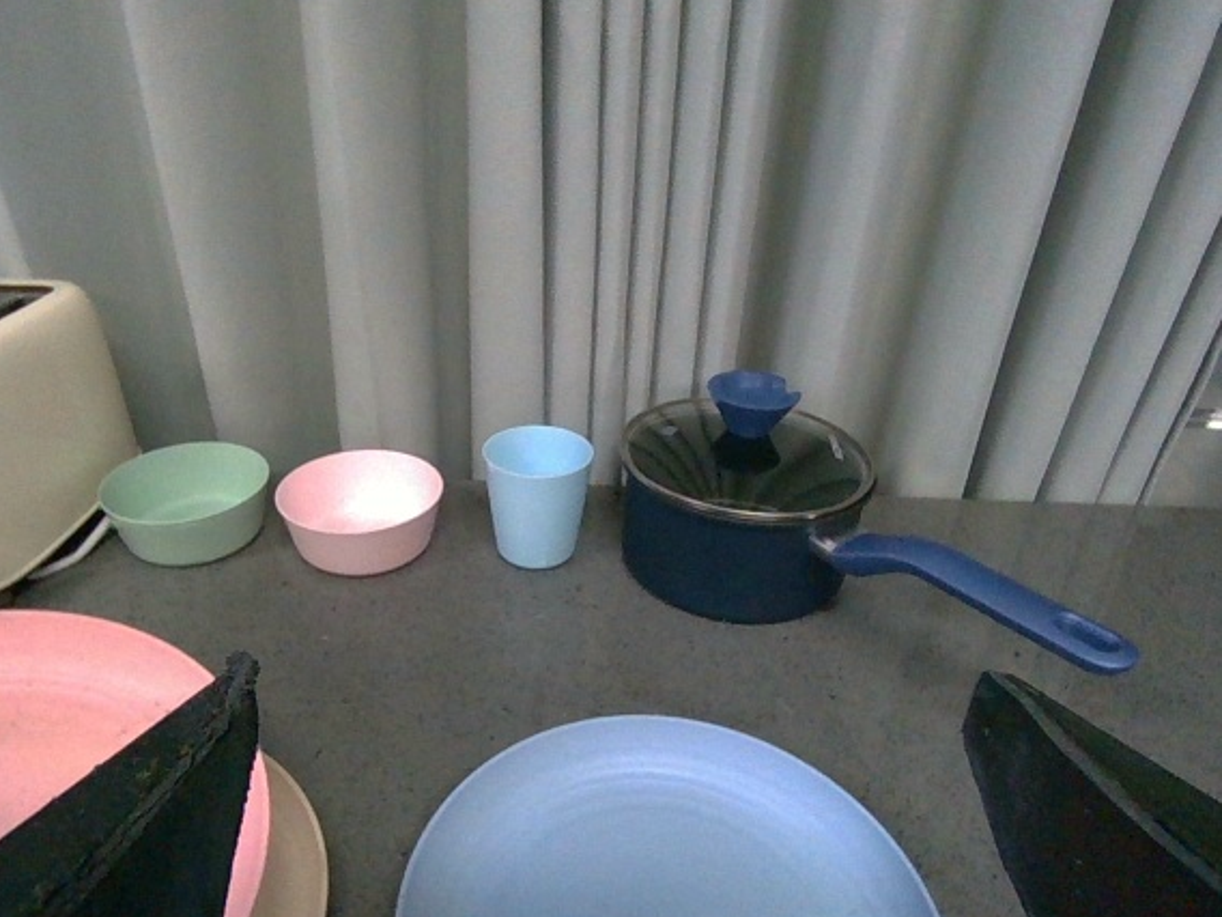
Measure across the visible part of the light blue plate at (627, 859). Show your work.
Real span ≈ 21.7 cm
Edge pixels: (409, 863), (908, 863)
Span in the image = 908 - 409 = 499 px
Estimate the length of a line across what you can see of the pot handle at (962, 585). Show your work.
Real span ≈ 16.2 cm
Edge pixels: (839, 537), (1137, 655)
Span in the image = sqrt((1137 - 839)^2 + (655 - 537)^2) = 321 px
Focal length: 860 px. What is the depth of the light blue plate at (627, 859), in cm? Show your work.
Depth = focal length * real span / span in the image = 860 * 21.7 / 499 = 37.4 cm
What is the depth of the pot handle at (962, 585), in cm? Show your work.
Depth = focal length * real span / span in the image = 860 * 16.2 / 321 = 43.4 cm
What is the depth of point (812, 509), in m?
0.514
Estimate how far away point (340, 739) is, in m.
0.459
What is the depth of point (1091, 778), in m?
0.080
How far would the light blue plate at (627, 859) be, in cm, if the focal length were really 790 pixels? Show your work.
Depth = focal length * real span / span in the image = 790 * 21.7 / 499 = 34.4 cm
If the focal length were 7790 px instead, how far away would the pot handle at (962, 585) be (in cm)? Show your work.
Depth = focal length * real span / span in the image = 7790 * 16.2 / 321 = 393.1 cm
